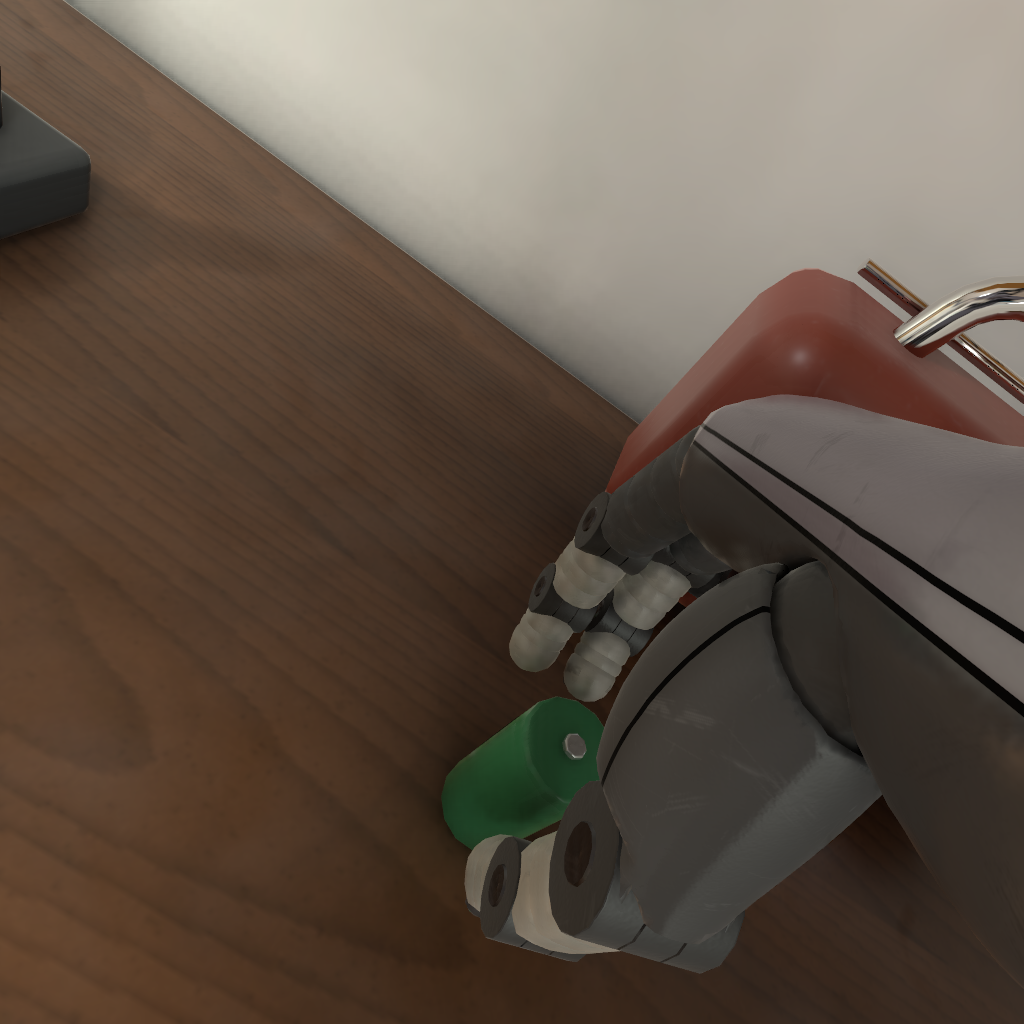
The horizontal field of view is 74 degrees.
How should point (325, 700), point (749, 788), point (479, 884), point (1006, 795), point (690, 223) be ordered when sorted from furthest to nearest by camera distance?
point (690, 223)
point (325, 700)
point (479, 884)
point (749, 788)
point (1006, 795)

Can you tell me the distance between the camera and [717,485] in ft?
0.339

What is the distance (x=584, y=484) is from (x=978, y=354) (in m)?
0.147

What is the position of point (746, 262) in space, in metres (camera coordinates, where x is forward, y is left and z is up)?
(0.288, -0.100, 0.107)

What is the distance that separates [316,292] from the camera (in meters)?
0.282

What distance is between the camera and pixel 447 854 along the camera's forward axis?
0.574ft

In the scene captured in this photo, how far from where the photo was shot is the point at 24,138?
216mm

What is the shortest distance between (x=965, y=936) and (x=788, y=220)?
0.923ft

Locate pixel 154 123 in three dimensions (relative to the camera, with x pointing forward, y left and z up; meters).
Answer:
(0.295, 0.157, 0.170)

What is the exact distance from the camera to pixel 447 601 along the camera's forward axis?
8.74 inches

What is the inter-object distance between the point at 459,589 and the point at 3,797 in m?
0.129

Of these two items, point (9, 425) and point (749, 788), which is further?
point (9, 425)

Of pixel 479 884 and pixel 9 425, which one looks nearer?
pixel 479 884

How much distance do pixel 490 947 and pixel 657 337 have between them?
0.842ft

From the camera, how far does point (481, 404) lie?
292 mm

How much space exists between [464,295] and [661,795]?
0.977ft

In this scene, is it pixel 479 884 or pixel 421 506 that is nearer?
pixel 479 884

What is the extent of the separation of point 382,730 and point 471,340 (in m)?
0.193

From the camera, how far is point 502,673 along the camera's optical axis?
21.6 centimetres

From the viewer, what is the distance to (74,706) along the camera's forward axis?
15.4 centimetres

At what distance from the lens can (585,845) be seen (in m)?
0.094

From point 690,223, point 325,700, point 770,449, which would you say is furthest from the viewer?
point 690,223

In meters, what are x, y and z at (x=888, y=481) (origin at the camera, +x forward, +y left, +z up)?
(0.070, -0.039, 0.003)
